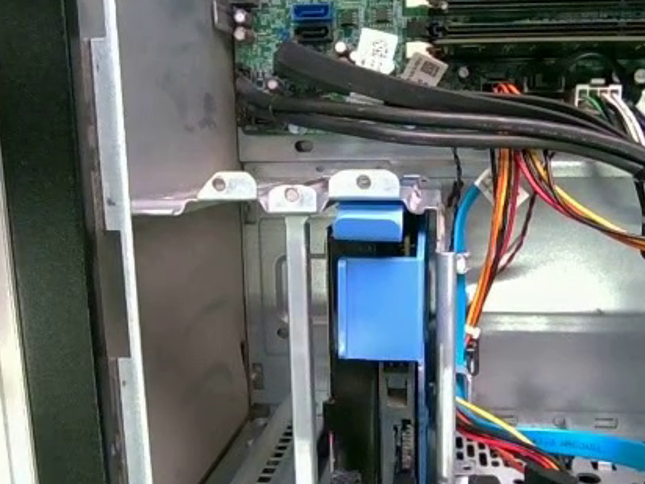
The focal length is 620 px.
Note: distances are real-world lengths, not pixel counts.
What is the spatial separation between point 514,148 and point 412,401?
0.336ft

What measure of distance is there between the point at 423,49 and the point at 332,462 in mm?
174

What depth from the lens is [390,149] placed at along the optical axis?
296 mm

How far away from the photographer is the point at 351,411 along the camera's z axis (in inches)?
6.48

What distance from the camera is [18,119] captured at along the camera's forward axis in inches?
5.80

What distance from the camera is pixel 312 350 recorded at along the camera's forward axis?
0.544ft

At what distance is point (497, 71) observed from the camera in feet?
0.87

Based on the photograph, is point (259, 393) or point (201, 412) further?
point (259, 393)

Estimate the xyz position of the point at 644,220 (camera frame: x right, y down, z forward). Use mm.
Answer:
(123, -8, 226)

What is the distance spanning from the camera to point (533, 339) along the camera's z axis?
0.998 feet

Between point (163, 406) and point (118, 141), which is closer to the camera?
point (118, 141)

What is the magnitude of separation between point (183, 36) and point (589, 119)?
15.7cm

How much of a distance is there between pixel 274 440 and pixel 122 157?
16.8cm

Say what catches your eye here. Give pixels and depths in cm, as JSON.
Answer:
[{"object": "disk", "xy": [382, 335], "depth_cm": 15.6}]

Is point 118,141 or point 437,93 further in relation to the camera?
point 437,93

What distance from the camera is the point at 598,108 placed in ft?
0.79

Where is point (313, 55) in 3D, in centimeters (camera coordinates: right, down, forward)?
(-0.3, -6.7, 22.4)

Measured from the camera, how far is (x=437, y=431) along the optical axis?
169 mm
